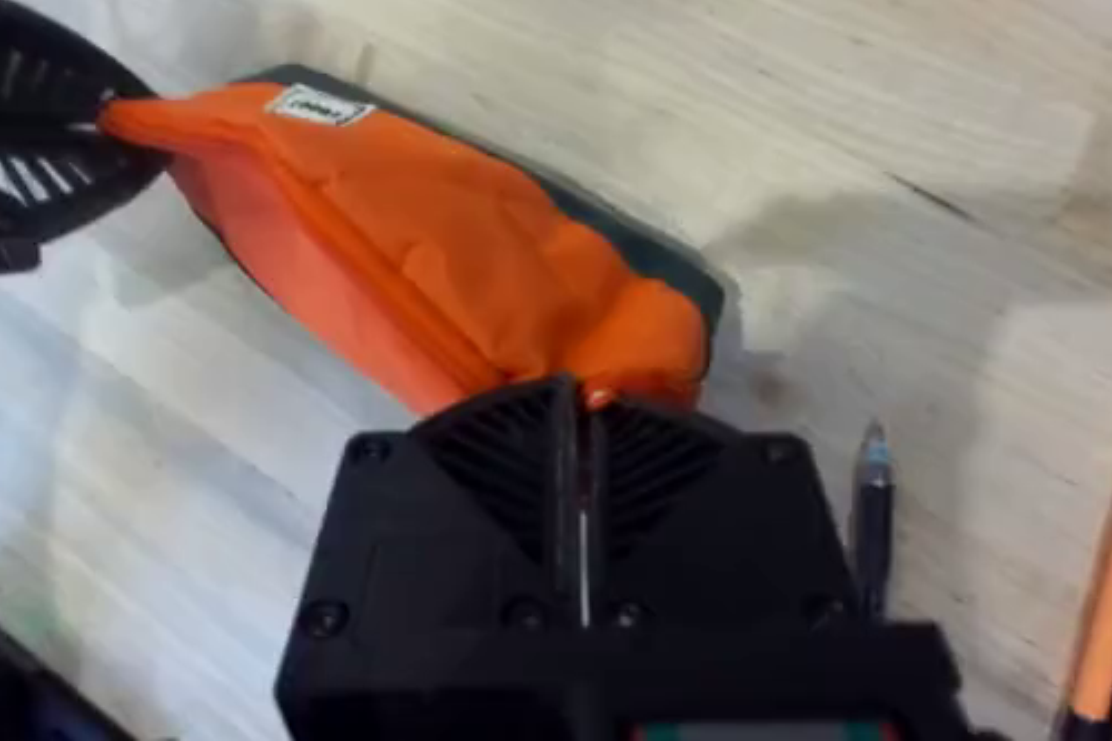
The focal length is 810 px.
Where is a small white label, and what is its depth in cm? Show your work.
Pixel: (308, 105)
Edge pixels: (277, 96), (364, 115)
Span in the image = √((364 − 277)² + (115 − 96)²) = 89 px
True span ≈ 3.1 cm
Depth = focal length × true span / span in the image = 810 × 3.1 / 89 = 28.2 cm
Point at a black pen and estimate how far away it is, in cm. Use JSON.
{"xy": [872, 530], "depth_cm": 27.8}
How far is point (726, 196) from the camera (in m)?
0.292
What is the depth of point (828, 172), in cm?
28.2
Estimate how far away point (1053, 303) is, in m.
0.267
